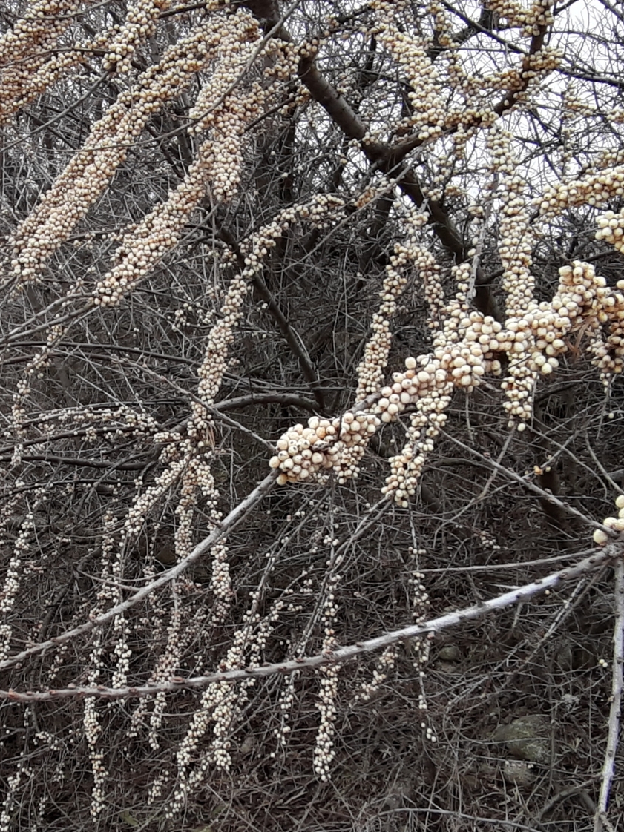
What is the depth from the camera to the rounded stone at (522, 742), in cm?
330.1
